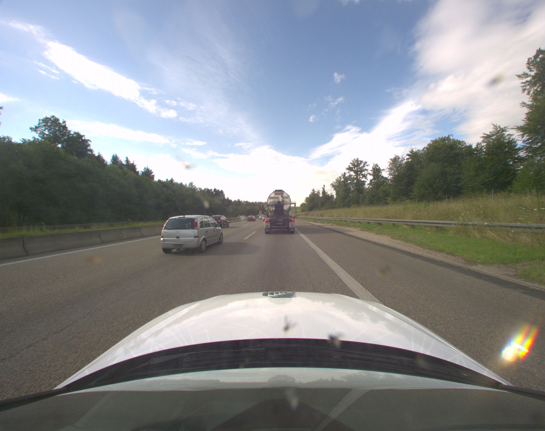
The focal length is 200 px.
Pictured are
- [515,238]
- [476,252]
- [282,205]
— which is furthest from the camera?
[282,205]

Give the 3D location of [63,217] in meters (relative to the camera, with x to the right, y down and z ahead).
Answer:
(-31.38, 0.50, 30.01)

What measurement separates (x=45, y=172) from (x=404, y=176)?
75869 millimetres

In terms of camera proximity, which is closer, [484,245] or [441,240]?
[484,245]

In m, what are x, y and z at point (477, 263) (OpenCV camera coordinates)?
(5.57, 1.35, 5.65)

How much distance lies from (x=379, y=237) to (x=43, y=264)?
14.9 metres

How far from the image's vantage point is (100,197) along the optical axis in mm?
36179

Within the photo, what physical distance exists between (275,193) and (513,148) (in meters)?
41.5

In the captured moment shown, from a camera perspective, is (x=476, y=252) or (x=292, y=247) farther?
(x=292, y=247)

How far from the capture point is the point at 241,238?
13807mm

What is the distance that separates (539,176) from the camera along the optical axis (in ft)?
79.3

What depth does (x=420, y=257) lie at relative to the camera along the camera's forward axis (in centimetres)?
701

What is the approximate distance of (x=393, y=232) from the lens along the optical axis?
1272 cm

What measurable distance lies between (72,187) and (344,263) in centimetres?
4270

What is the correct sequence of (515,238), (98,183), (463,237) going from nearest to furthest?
(515,238)
(463,237)
(98,183)

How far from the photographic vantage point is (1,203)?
24.4 meters

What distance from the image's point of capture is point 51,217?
28385 mm

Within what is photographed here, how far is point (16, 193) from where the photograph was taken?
27.5 metres

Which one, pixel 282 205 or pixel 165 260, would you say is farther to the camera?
pixel 282 205

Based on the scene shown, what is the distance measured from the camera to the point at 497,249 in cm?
648

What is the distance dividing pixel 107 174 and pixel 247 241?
145 ft

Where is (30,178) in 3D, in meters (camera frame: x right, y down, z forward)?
(-30.27, -4.31, 25.13)

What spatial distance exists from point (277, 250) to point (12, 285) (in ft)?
24.1
